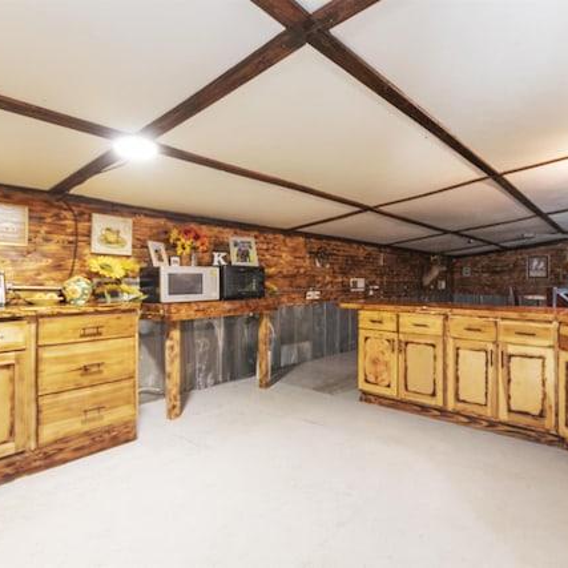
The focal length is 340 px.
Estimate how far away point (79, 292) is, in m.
2.770
